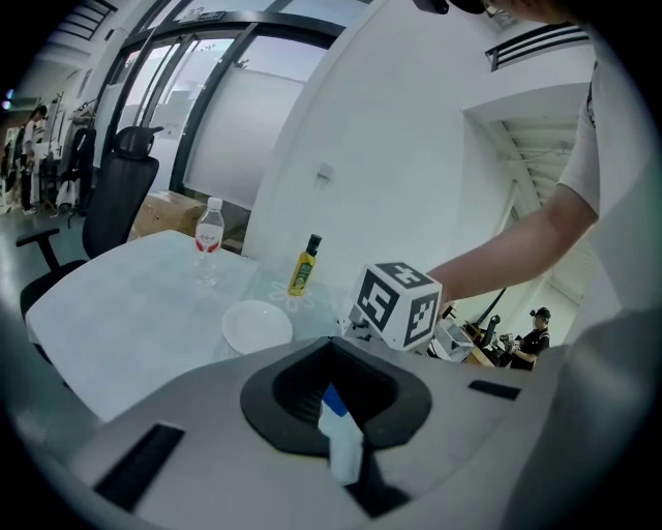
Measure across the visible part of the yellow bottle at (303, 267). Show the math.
Actual size ≈ 20.4 cm
Edges: (294, 295), (315, 235)
Apparent size = √((315 - 294)² + (295 - 235)²) = 64 px
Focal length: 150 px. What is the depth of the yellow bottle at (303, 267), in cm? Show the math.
Depth = focal length × actual size / apparent size = 150 × 20.4 / 64 = 47.8 cm
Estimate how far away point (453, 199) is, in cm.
110.7
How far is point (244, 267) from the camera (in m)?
0.514
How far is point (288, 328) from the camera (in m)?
0.346
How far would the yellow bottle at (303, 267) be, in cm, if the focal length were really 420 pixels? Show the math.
Depth = focal length × actual size / apparent size = 420 × 20.4 / 64 = 133.9 cm
